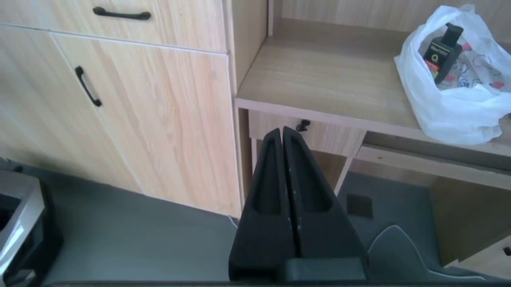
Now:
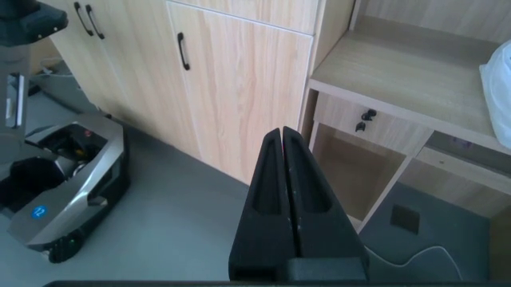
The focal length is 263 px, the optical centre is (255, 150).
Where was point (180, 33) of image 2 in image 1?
[79, 67]
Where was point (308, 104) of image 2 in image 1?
[240, 123]
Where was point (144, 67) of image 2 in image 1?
[48, 108]
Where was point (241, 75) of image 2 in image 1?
[161, 103]
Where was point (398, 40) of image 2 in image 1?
[317, 40]
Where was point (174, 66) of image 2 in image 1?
[83, 103]
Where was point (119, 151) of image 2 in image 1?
[39, 209]
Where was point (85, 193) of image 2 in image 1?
[1, 272]
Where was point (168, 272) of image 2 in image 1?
out of view
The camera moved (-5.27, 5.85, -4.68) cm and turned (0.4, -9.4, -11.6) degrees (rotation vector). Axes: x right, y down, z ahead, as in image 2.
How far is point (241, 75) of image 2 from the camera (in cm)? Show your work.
Match in image 1: (161, 103)
Lens distortion: small
Corrected for the turn = (161, 103) rotated by (-0.4, 9.4, 11.6) degrees = (218, 94)
Shift in x = 218 − 241 = -23 px
Pixels from centre = 218 − 255 = -37 px
Depth = (focal length × move right − pixels from centre × move ahead) ÷ shift = (263 × (-5.27) − (-37) × (-4.68)) ÷ (-23) = (-1386.01 − 173.16) ÷ (-23) = -1559.17 ÷ (-23) = 67.8 cm
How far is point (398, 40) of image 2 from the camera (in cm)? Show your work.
Match in image 1: (317, 40)
Lens distortion: small
Corrected for the turn = (317, 40) rotated by (-0.4, 9.4, 11.6) degrees = (387, 56)
Shift in y = 56 − 40 = 16 px
Pixels from centre = 56 − 150 = -94 px
Depth = (focal length × move down − pixels from centre × move ahead) ÷ shift = (263 × 5.85 − (-94) × (-4.68)) ÷ 16 = (1538.55 − 439.92) ÷ 16 = 1098.63 ÷ 16 = 68.7 cm
